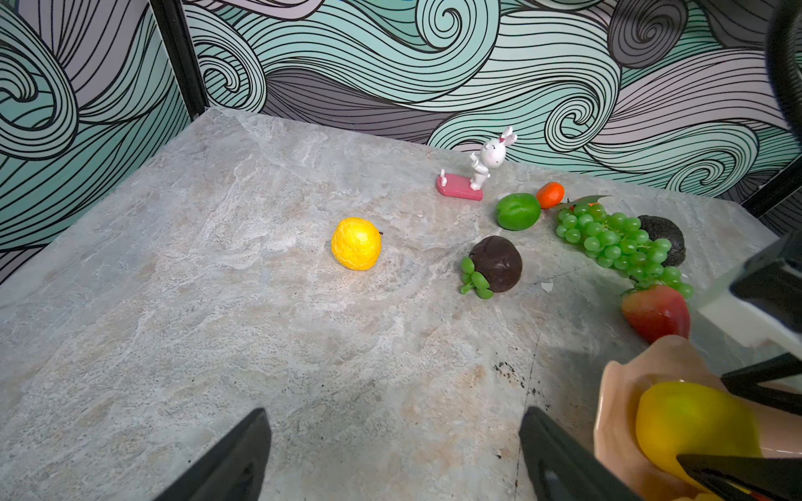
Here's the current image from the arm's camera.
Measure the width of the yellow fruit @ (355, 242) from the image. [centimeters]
about 5.4 centimeters
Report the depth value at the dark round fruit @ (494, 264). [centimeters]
about 30.0 centimeters
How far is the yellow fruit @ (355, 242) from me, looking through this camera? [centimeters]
about 29.6 centimeters
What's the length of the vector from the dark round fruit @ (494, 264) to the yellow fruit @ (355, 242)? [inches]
about 5.9 inches
